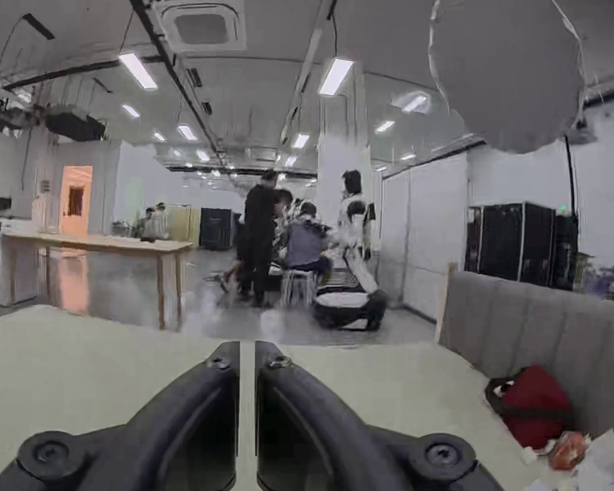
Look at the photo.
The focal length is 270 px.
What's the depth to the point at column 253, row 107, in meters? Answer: Approx. 7.828 meters.
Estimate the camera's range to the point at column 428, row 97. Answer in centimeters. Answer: Approx. 679.8 centimeters.
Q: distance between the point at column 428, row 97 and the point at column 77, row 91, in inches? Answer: Approx. 399.3 inches.
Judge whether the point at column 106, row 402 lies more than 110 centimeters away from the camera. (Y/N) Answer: N.
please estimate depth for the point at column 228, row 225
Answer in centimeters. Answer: Approx. 801.4 centimeters.
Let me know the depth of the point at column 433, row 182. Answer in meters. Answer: Approx. 2.921 meters.
